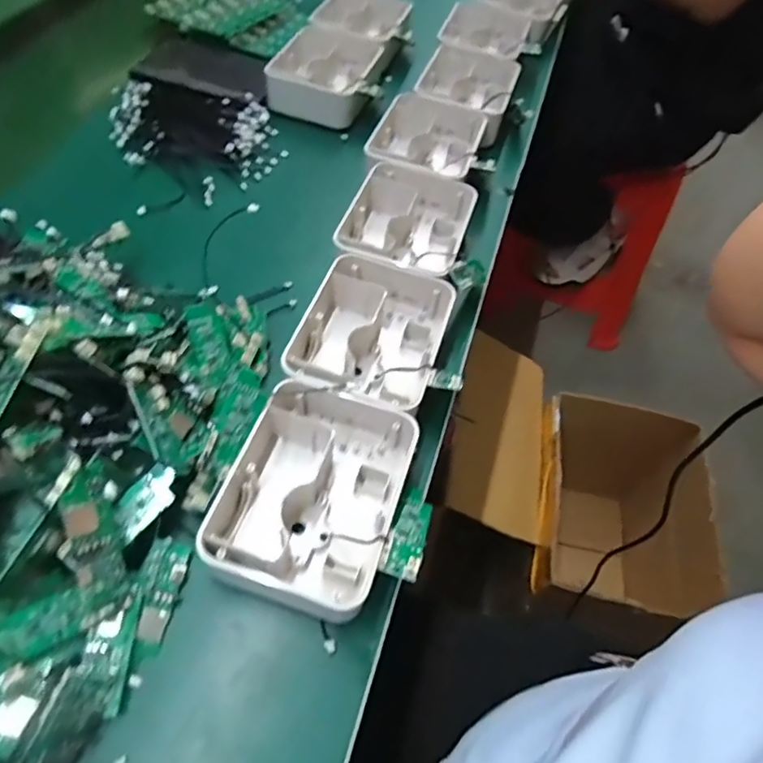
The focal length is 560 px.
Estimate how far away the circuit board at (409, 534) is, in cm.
33.1
